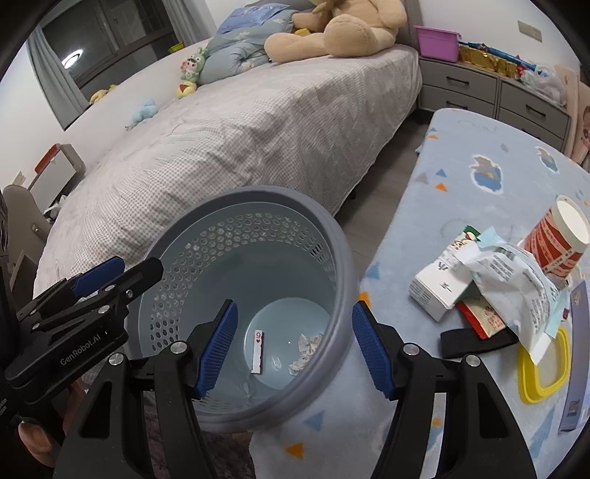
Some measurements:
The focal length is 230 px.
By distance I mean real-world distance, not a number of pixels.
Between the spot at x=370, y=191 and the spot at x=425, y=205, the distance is 67.4cm.
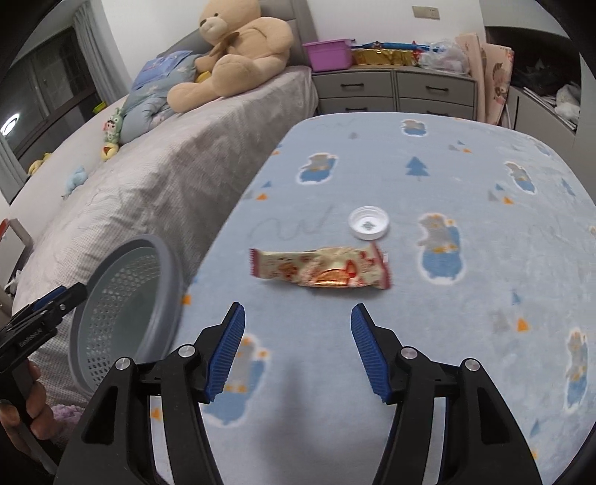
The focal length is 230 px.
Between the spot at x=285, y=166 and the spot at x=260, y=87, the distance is 70.9cm.
